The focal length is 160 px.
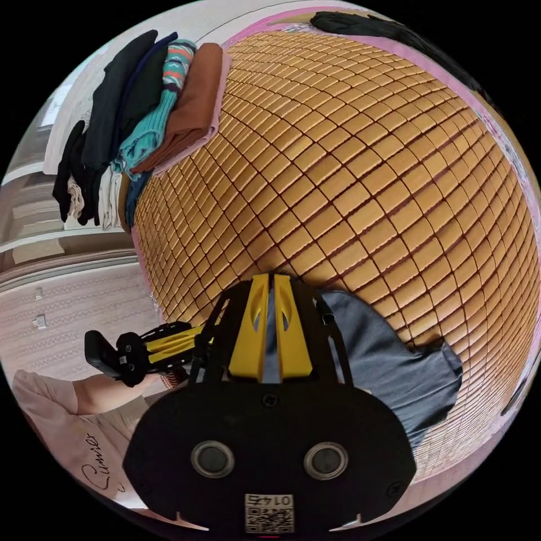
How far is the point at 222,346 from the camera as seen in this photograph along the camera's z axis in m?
0.067

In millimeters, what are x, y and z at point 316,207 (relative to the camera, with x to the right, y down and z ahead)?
(50, -75, 159)

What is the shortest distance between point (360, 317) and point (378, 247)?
0.077 metres

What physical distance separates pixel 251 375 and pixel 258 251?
16.0 cm

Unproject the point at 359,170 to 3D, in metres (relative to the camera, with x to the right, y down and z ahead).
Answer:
(0.093, -0.111, 0.130)

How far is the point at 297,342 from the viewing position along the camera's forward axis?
0.228ft

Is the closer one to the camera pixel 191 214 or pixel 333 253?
pixel 333 253

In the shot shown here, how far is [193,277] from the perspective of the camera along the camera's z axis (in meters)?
0.264

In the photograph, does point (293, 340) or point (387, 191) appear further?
point (387, 191)

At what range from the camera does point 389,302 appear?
0.463 feet

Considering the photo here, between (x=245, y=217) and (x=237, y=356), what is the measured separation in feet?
0.585

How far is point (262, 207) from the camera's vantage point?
0.615ft

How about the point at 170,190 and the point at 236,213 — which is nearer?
the point at 236,213

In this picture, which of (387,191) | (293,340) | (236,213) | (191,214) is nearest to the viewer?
(293,340)

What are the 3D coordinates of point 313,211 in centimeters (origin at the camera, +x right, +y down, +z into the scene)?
(4.6, -7.1, 16.1)

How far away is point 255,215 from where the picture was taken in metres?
0.194

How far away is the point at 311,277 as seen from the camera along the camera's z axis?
177mm

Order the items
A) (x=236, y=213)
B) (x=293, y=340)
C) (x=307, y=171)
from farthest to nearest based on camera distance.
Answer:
(x=236, y=213)
(x=307, y=171)
(x=293, y=340)

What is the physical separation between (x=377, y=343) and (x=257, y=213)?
0.701 feet

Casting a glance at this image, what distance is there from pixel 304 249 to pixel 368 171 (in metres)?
0.114

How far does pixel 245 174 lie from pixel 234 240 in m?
0.094

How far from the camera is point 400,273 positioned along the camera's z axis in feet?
0.431

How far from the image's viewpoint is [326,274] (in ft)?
0.555
